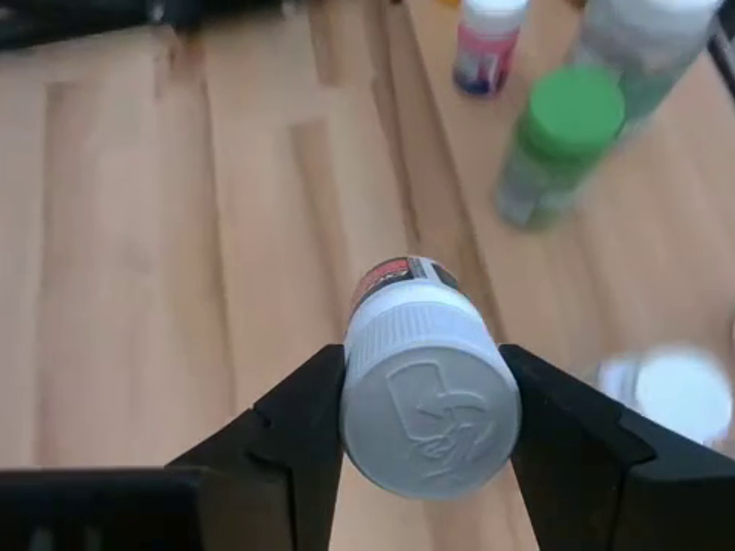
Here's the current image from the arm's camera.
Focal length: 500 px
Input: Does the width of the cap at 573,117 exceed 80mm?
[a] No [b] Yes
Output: a
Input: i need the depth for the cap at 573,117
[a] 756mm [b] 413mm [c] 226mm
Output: c
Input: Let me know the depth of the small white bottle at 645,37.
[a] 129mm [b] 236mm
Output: b
